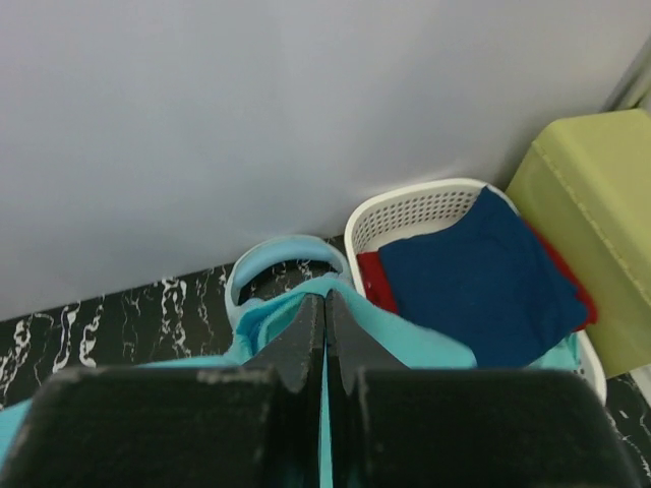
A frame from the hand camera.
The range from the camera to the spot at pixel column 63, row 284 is 574 millimeters.
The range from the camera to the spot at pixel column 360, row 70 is 386 millimeters.
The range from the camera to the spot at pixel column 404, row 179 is 563 millimeters.
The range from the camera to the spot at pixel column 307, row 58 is 360 millimeters.
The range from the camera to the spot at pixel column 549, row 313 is 455 millimeters.
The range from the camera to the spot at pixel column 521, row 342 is 463 millimeters.
